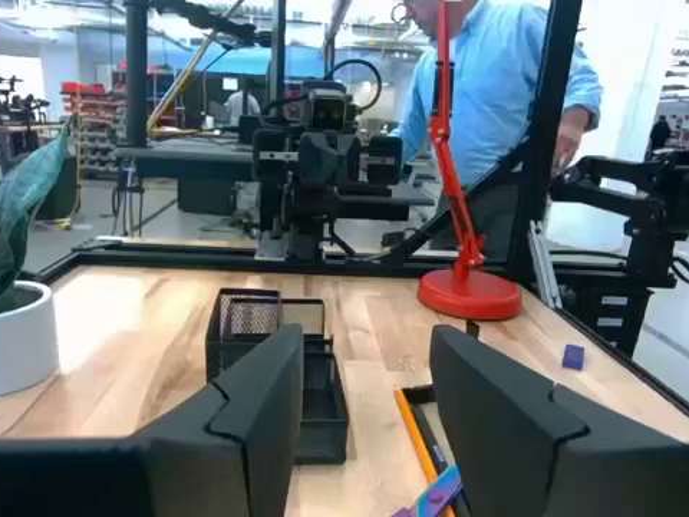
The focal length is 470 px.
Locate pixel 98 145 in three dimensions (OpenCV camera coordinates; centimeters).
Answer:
(-185.3, -84.8, 341.7)

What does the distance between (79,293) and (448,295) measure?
493 mm

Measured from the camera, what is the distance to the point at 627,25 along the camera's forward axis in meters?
3.173

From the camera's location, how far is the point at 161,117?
121.6 cm

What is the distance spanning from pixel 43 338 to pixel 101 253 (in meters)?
0.337

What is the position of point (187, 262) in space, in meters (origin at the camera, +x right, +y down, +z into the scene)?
(-0.253, 0.006, 0.737)

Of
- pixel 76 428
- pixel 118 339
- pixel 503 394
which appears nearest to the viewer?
pixel 503 394

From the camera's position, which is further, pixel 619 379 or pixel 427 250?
pixel 427 250

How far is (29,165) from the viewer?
0.408m

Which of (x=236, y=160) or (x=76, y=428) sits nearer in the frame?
(x=76, y=428)

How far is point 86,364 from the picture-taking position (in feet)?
1.466

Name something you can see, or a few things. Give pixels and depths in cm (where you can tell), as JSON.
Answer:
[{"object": "blue shirt", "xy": [494, 86]}, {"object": "organizer", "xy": [322, 407], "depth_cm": 36.9}]

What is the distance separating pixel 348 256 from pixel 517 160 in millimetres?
314

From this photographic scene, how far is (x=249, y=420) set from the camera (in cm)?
6.2

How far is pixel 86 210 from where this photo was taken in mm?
3294

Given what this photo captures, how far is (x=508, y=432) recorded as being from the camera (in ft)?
0.232

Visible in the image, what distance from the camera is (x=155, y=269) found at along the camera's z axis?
707 millimetres

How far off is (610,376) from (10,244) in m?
0.603
